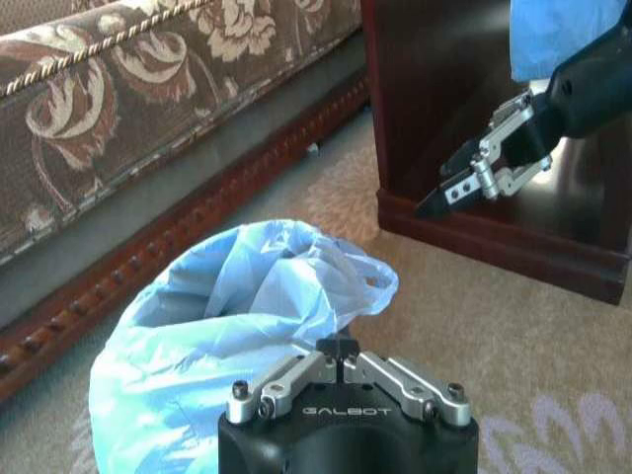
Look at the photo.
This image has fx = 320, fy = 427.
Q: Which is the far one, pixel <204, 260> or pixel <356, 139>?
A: pixel <356, 139>
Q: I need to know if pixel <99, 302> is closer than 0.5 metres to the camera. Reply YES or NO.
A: NO.
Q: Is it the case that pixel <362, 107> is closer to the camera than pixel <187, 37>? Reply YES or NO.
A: NO.
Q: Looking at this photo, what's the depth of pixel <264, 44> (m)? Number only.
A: 0.76
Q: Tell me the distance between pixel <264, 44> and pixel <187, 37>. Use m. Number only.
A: 0.18
